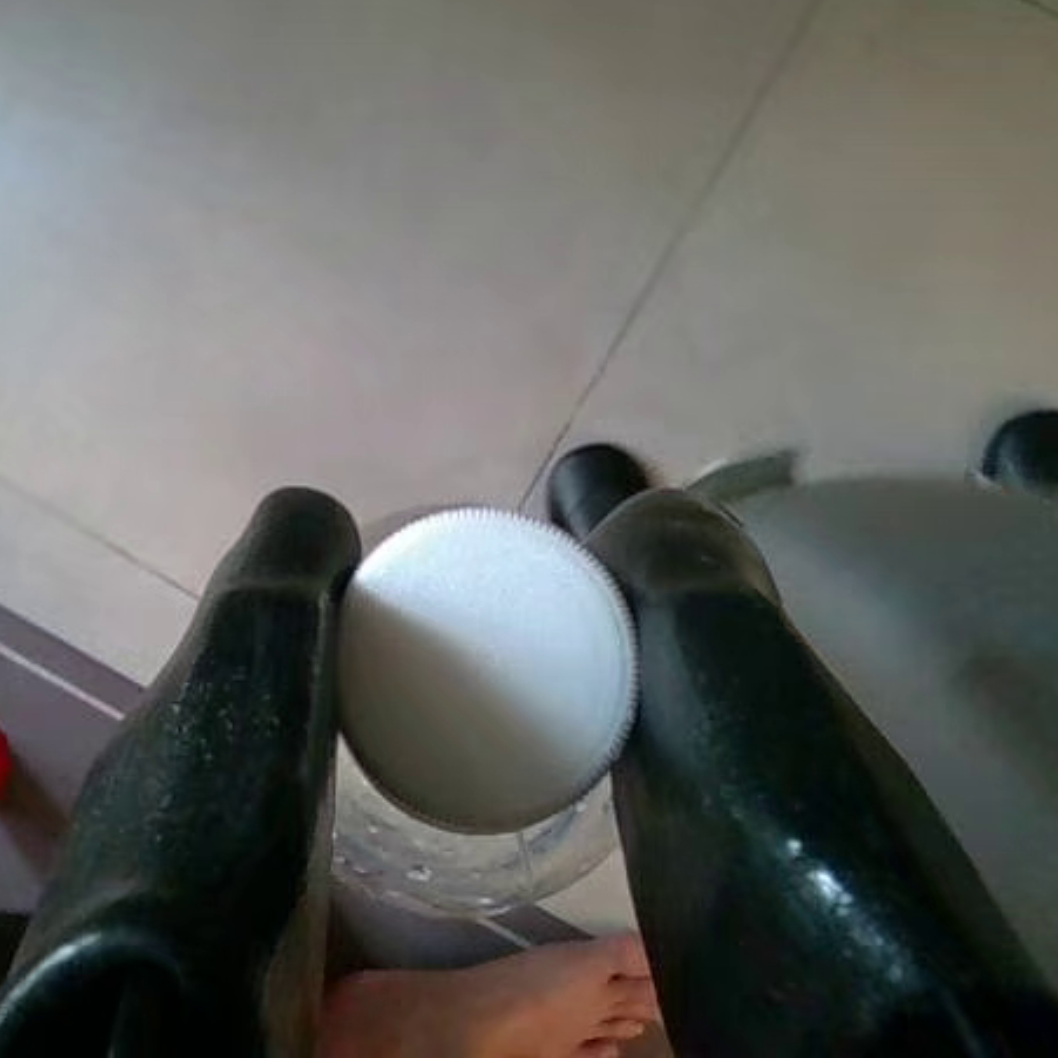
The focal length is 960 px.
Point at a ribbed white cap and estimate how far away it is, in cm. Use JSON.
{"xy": [484, 665], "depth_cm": 8.0}
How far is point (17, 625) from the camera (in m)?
0.71
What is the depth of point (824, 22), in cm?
55.7
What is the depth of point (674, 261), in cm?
58.1
